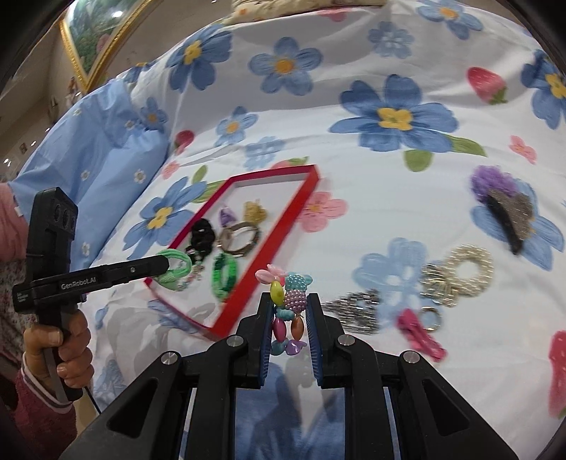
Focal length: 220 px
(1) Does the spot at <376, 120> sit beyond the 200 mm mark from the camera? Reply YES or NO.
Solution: YES
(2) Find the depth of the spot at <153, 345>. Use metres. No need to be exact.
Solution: It's about 0.20 m away.
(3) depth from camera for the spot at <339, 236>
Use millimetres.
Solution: It's roughly 257 mm from the lens.
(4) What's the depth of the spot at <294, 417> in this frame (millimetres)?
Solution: Depth: 127 mm.
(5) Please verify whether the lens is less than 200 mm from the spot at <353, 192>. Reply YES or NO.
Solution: NO
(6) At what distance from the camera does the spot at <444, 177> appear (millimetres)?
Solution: Roughly 250 mm.
